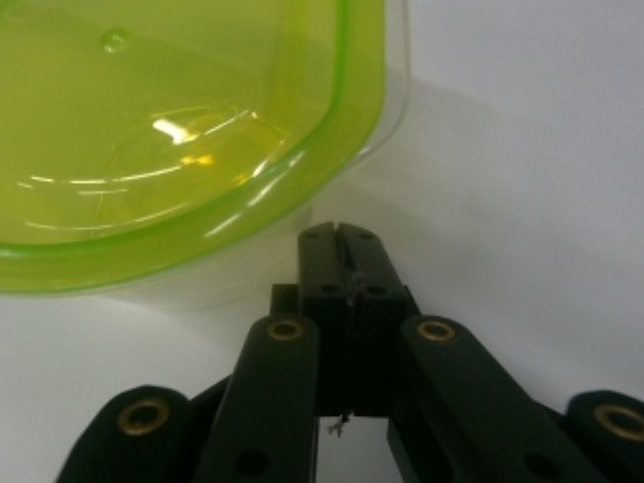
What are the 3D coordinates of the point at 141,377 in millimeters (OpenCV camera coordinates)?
(-47, 35, 111)

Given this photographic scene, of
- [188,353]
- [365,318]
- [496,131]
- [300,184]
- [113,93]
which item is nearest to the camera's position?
[365,318]

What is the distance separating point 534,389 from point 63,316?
12.8 cm

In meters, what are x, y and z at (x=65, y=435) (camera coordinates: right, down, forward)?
(-0.066, 0.050, 0.108)

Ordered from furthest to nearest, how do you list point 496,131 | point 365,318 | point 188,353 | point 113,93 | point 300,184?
point 113,93 > point 496,131 > point 300,184 > point 188,353 > point 365,318

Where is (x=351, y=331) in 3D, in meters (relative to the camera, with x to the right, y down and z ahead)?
(0.005, 0.016, 0.078)

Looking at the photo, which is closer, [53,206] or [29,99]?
[53,206]

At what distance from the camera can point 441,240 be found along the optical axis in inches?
5.03

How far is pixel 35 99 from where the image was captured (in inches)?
6.52

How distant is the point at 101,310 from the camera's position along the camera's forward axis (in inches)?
4.70

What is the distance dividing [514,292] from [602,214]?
0.04m

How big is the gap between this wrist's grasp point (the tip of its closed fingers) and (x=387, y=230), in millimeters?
27

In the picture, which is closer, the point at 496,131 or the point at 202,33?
the point at 496,131

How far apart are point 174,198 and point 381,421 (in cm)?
8.4

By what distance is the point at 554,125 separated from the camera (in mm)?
143

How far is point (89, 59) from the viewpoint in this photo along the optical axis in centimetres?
17.2

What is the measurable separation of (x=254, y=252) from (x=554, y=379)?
80mm

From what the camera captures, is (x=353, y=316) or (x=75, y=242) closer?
(x=353, y=316)

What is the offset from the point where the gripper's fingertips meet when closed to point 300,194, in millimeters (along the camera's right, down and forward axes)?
(-7, -19, 8)

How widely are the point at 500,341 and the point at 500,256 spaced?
2.4 centimetres

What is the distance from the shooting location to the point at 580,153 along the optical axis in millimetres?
138

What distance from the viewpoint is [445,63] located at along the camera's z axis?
0.16m

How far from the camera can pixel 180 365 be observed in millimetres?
100

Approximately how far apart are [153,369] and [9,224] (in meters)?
0.07

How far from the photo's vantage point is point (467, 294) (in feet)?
0.40

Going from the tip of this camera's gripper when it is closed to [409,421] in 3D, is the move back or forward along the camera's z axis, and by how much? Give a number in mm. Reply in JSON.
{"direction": "back", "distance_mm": 42}

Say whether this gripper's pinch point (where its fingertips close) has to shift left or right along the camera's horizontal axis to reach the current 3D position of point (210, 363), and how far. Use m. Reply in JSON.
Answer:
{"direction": "left", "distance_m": 0.026}
